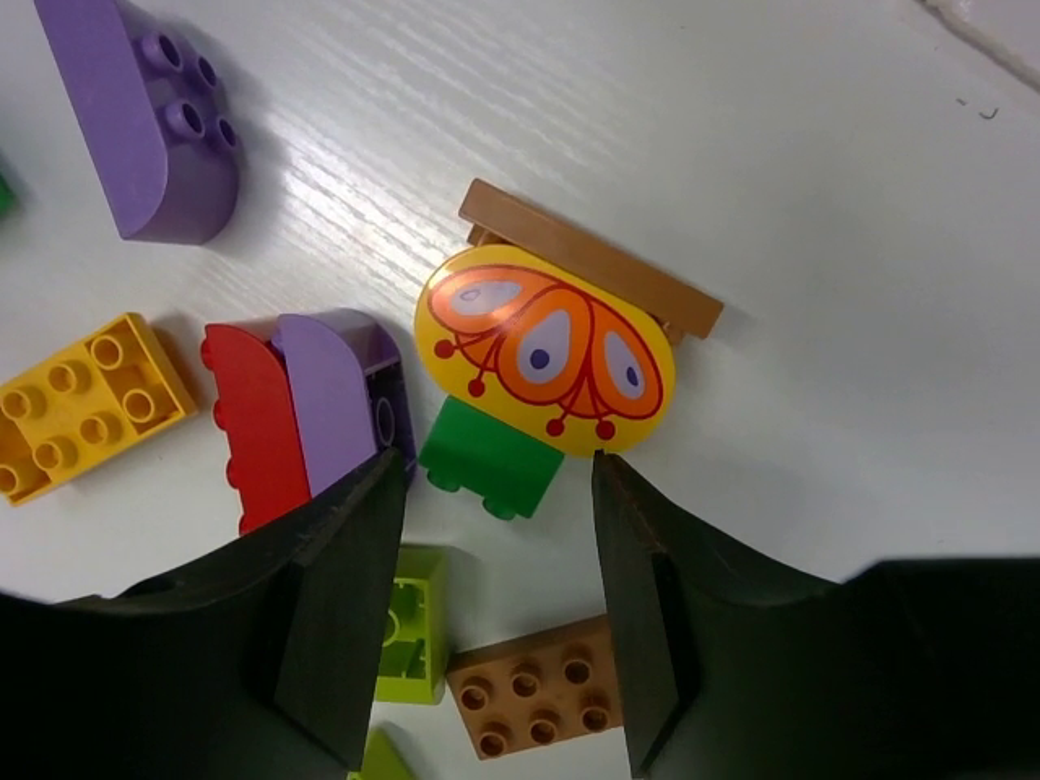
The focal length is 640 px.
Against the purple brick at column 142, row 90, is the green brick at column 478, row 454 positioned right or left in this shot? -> right
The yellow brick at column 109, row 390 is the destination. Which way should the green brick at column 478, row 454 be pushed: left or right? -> left
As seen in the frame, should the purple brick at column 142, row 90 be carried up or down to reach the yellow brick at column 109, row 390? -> down
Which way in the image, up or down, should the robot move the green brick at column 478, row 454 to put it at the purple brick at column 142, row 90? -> up
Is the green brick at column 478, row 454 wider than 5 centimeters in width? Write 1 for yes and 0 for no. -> 0
